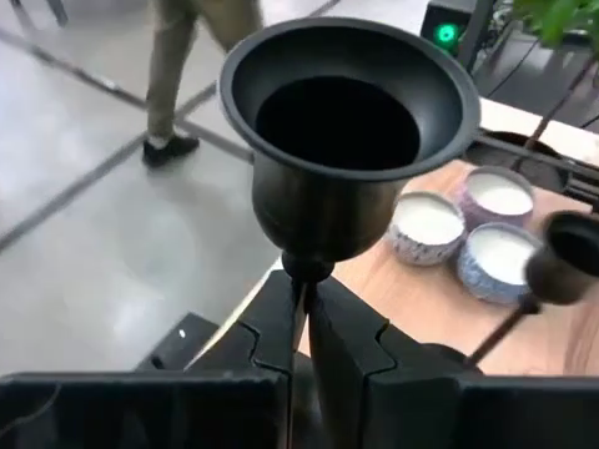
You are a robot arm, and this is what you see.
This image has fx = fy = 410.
Question: Checking: how far is the surface at (x=1, y=281) from my camera right now (meters)?
Answer: 1.40 m

Question: The surface at (x=90, y=341) further away than the surface at (x=448, y=306)?
Answer: yep

Question: Tell me the distance from the camera to the surface at (x=87, y=417). (Unit: meters)
Answer: 0.03 m

Question: the surface at (x=212, y=41) vs the surface at (x=476, y=188), which is further away
Answer: the surface at (x=212, y=41)

Question: Measure how far the surface at (x=212, y=41) and the surface at (x=1, y=281) are from each other. (Unit: meters)
Answer: 1.87 m

Question: Checking: how far is the surface at (x=130, y=101) from my camera right now (meters)?
Answer: 2.12 m

